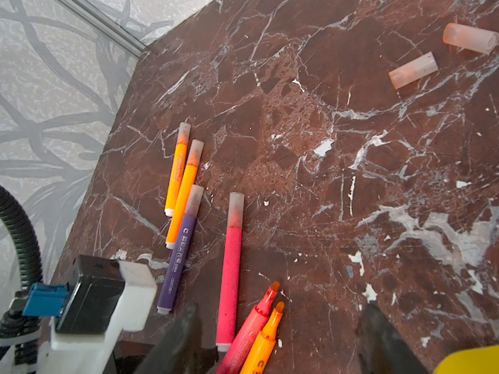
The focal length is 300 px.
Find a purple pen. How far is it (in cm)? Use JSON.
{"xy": [190, 215], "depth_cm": 35.7}
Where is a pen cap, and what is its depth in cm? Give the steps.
Position in the image: (238, 199)
Edges: (234, 227), (237, 193)
Size in the image = √((237 - 234)² + (227 - 193)²) = 34 px
Real size ≈ 3.4 cm
Depth = focal length × real size / size in the image = 300 × 3.4 / 34 = 30.0 cm
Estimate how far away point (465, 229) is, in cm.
19.4
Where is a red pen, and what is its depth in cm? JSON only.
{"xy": [232, 364], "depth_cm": 24.4}
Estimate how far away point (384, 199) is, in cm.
23.4
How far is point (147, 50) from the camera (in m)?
0.742
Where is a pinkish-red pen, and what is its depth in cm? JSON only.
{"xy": [226, 329], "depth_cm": 26.1}
